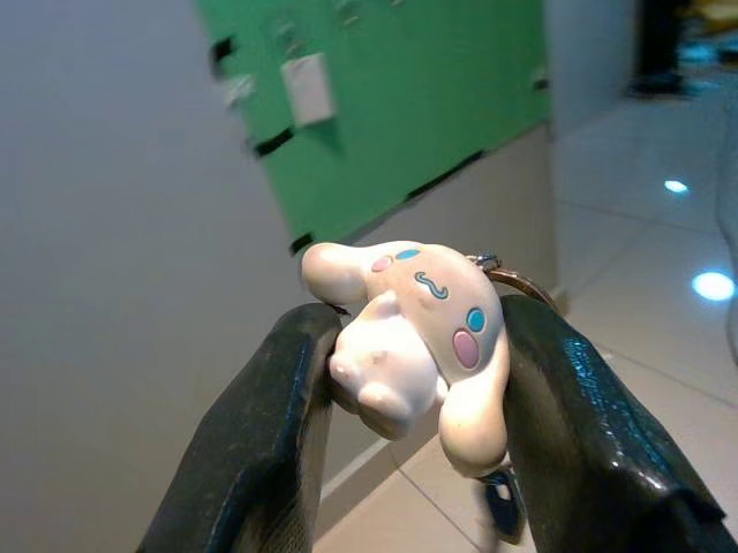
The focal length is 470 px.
From the lens, pixel (570, 407) is about 6.4 cm away.
Measured point to point, pixel (473, 467) and the white cartoon-dog keychain at pixel (406, 332) are 2.6 cm apart.
Judging by eye, the white cartoon-dog keychain at pixel (406, 332) is 8.4 cm from the camera.
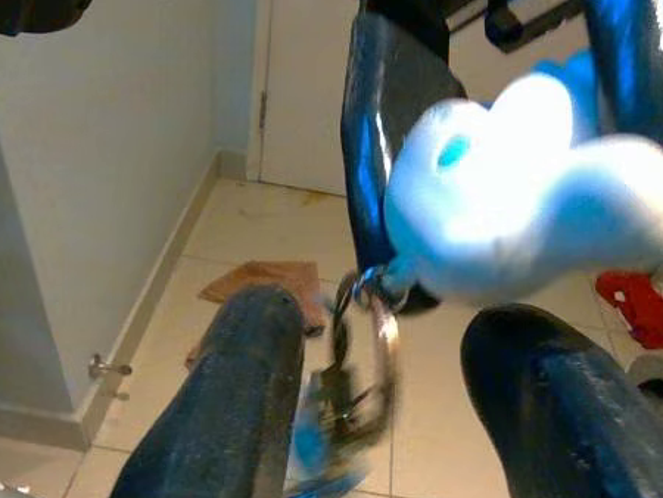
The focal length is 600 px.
From the lens, pixel (50, 308) is about 85.2 cm away.
Measured point to point, pixel (486, 276) and pixel (50, 308) are 88.3 cm apart.
Judging by eye, pixel (86, 448) is 99.4 cm from the camera.
